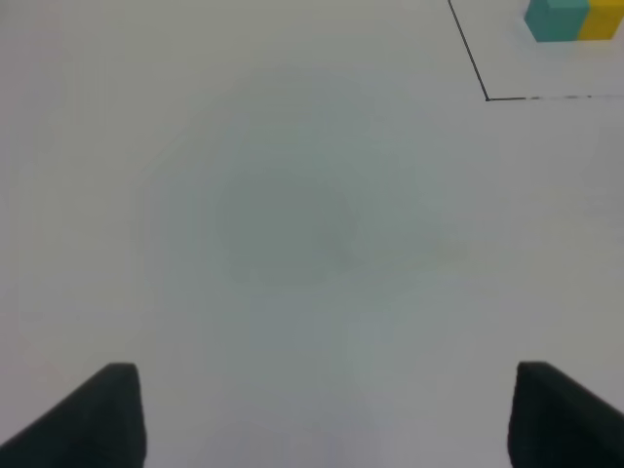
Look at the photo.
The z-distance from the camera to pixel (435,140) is 49.6 cm.
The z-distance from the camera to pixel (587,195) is 46.6 cm.
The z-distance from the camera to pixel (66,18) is 57.5 cm.
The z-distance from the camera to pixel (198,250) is 42.1 cm.
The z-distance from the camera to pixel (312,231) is 43.4 cm.
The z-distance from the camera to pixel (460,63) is 55.8 cm.
